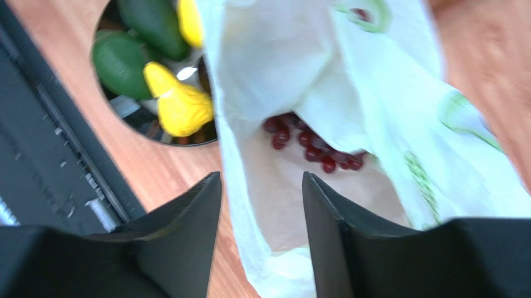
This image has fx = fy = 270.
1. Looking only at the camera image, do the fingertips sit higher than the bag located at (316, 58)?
No.
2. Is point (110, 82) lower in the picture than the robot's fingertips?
No.
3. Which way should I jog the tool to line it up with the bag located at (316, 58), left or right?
Right.
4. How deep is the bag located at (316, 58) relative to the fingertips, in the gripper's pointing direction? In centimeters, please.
Approx. 15.0 centimeters.
